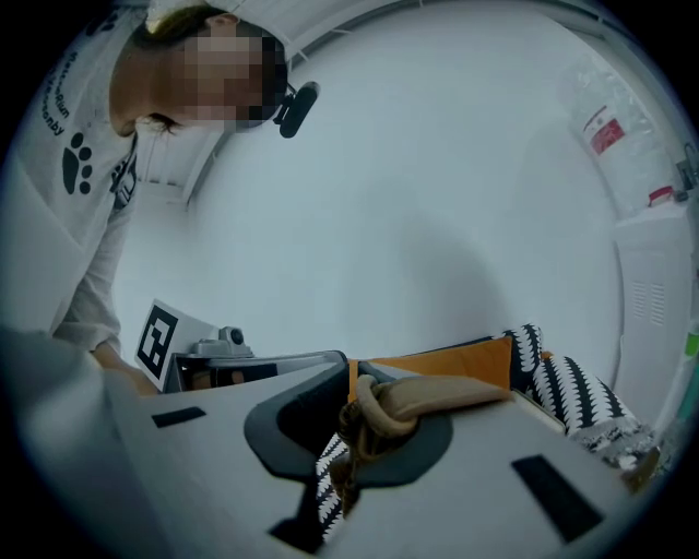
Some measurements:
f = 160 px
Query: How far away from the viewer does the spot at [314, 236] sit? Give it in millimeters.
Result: Roughly 676 mm.
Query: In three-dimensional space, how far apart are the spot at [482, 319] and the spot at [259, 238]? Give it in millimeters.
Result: It's about 1091 mm.
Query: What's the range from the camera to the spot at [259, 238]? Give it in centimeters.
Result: 85.4 cm, roughly.
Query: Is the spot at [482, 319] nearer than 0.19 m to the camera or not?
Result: no
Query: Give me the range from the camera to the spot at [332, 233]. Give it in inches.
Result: Close to 24.9 in.
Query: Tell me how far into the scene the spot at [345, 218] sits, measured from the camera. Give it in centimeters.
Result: Depth: 60.1 cm.
